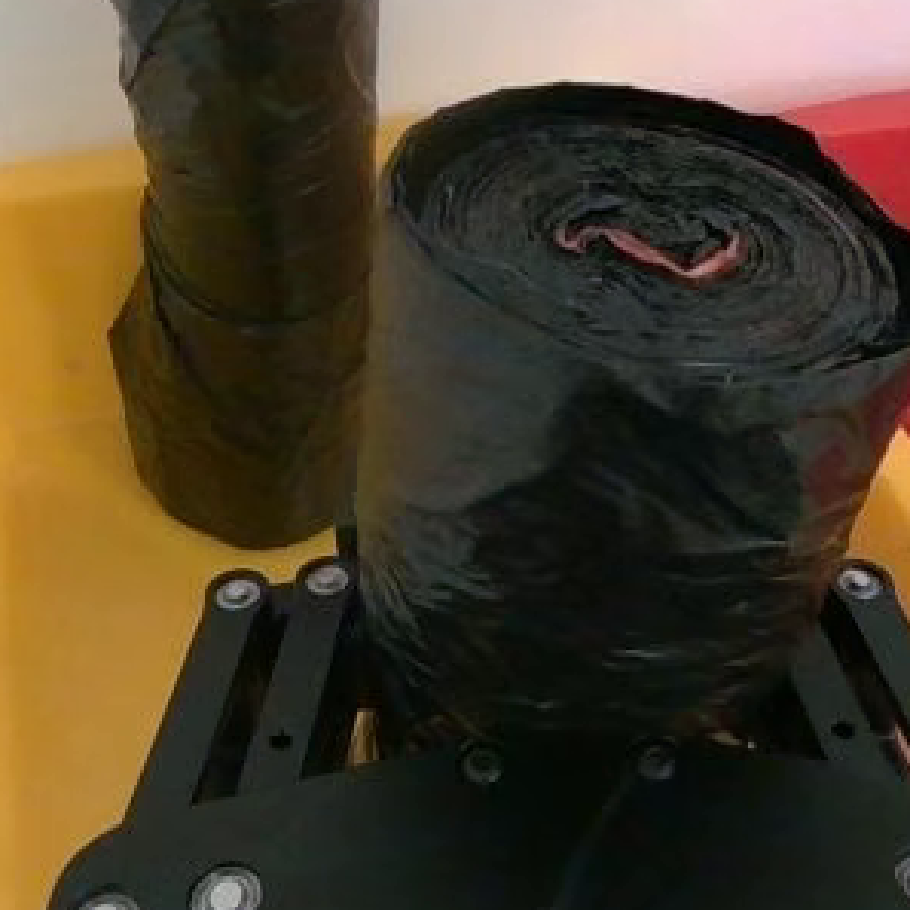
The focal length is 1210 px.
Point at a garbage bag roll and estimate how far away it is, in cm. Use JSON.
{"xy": [642, 404], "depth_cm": 9.4}
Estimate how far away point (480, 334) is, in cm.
9.8
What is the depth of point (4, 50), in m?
0.25
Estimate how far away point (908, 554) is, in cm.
19.5
